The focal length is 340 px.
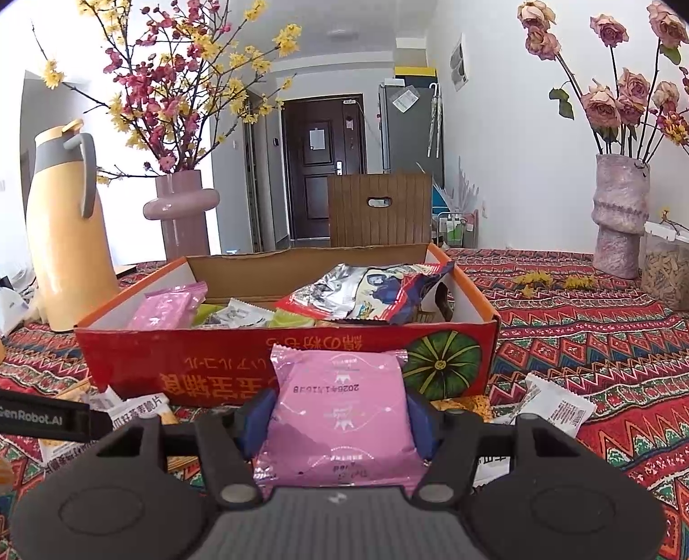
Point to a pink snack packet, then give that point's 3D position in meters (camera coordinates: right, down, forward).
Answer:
(338, 414), at (-0.002, 0.051, 0.122)

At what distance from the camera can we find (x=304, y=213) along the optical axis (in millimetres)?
4884

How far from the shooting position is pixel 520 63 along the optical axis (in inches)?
42.17

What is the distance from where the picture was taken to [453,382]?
206mm

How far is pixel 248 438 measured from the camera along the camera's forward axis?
87 mm

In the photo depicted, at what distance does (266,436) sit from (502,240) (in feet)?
5.51

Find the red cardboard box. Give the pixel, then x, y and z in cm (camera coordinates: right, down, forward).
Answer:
(230, 364), at (-7.5, 5.5, 20.7)

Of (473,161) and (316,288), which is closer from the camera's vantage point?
(316,288)

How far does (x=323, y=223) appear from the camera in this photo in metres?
4.87

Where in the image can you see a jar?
[668,270]

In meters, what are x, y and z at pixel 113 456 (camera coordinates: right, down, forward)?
(-0.058, 0.042, 0.060)

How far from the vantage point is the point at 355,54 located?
374.9cm

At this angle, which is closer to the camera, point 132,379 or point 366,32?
point 132,379

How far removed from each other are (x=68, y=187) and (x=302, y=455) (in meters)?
0.49

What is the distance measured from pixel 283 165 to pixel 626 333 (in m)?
4.87

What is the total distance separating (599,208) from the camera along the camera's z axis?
0.52 meters

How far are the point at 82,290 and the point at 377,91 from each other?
4574 millimetres

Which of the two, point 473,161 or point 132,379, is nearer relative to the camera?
point 132,379

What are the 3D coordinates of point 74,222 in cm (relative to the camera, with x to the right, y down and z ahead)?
(-37.6, -9.3, 35.5)

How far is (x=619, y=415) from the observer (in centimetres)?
17.5
